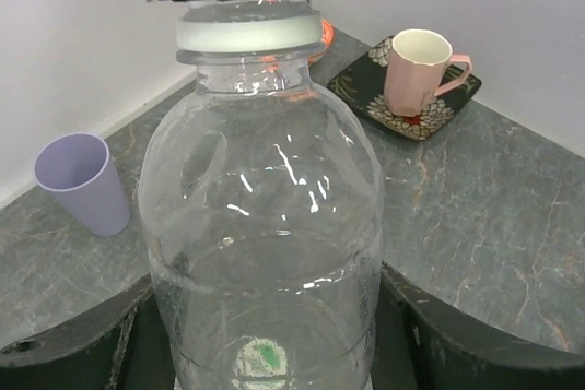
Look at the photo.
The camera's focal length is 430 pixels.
**Assuming x increases rightward, does the pink mug have a larger x-coordinate than the image's centre pixel?
(a) no
(b) yes**
(b) yes

**If the photo were rotated 180 degrees, which side of the pink mug would the bottle located at <260, 185> be on, right or left?
(a) left
(b) right**
(b) right

**Would the purple cup have to move rightward in the picture to reach its centre?
(a) yes
(b) no**
(a) yes

**If you cut the photo vertically between the bottle located at <260, 185> and the purple cup, would the purple cup be on the right-hand piece?
(a) no
(b) yes**
(a) no

